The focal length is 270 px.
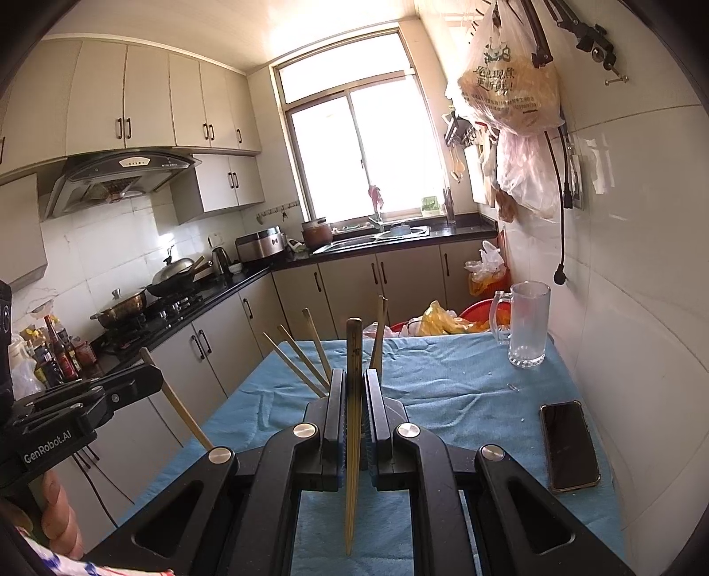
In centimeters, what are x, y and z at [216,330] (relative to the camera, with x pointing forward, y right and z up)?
(127.7, -68.7, -12.4)

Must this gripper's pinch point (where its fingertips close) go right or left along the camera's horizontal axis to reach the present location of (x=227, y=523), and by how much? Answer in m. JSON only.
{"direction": "left", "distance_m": 0.033}

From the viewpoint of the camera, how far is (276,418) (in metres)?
0.48

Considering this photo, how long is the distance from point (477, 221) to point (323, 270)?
1053mm

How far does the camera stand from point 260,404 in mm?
522

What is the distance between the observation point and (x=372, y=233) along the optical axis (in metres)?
2.01

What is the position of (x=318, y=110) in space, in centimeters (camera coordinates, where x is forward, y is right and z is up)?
(184.1, -26.3, 163.9)

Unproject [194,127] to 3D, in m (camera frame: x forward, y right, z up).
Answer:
(1.253, -0.993, 1.143)

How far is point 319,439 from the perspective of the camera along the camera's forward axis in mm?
77

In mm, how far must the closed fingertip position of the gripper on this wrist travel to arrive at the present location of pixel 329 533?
273

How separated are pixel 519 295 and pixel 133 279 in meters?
1.82

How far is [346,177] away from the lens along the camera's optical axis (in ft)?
6.66

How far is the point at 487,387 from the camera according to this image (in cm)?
42.8

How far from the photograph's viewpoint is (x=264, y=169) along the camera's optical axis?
6.728 ft

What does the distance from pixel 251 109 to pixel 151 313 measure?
1859 mm

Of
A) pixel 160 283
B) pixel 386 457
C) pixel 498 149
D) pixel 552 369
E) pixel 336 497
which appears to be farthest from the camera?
pixel 160 283

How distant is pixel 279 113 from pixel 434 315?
2082mm

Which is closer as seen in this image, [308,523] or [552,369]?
[308,523]

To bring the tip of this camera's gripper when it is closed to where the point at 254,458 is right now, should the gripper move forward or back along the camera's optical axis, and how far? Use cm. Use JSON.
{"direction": "back", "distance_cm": 5.9}

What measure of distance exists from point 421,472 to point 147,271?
1.86m

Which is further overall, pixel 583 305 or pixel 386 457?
pixel 583 305

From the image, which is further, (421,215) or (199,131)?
(421,215)

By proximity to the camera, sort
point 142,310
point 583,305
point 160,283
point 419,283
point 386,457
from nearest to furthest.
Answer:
point 386,457, point 583,305, point 142,310, point 160,283, point 419,283

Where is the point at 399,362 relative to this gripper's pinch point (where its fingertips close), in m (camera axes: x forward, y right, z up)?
(0.443, 0.107, -0.085)

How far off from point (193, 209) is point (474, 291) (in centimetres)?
178.1

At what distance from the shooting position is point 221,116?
147.2 cm

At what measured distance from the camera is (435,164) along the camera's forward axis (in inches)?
70.10
